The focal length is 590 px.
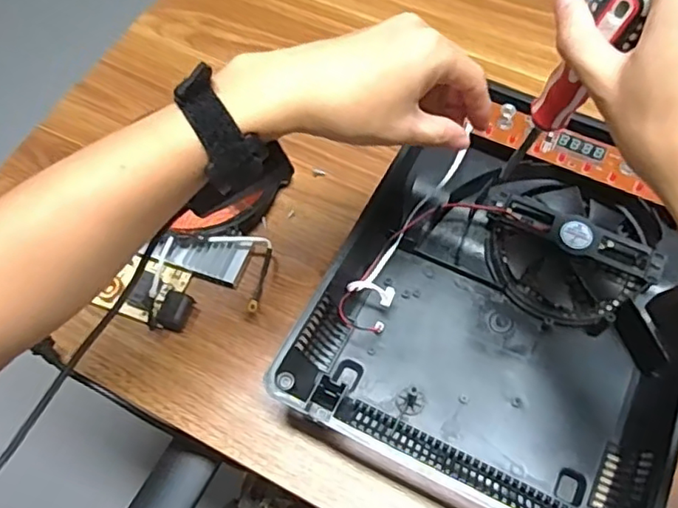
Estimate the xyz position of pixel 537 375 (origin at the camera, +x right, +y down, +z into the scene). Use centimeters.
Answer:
(15.4, 9.5, 45.3)

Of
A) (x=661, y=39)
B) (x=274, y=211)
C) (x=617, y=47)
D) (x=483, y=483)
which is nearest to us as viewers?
(x=661, y=39)

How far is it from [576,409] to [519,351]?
0.194ft

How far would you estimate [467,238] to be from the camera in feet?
1.666

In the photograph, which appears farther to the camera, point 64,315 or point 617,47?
point 64,315

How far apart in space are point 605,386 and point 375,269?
0.654 feet

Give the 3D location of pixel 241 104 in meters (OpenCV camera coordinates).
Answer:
(-0.052, -0.078, 0.315)

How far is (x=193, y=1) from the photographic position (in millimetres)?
683

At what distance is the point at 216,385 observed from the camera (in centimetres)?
48.0

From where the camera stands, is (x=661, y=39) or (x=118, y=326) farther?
(x=118, y=326)

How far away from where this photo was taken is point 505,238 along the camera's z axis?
19.37 inches

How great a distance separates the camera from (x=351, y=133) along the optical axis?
34.3 cm

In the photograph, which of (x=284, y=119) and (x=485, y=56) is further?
(x=485, y=56)

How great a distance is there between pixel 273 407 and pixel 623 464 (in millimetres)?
267

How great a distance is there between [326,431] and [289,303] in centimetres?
11.3

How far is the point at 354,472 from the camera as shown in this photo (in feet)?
1.462

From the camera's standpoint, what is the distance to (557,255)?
1.564 feet

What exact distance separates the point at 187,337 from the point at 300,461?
0.144 metres

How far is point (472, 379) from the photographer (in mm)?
451

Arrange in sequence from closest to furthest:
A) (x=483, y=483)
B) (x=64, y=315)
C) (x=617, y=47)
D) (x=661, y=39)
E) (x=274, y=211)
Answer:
(x=661, y=39), (x=617, y=47), (x=64, y=315), (x=483, y=483), (x=274, y=211)

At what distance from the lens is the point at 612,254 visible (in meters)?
0.497

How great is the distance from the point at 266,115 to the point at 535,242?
0.268 metres

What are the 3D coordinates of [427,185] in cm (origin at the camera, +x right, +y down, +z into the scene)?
(7.8, -6.0, 52.4)
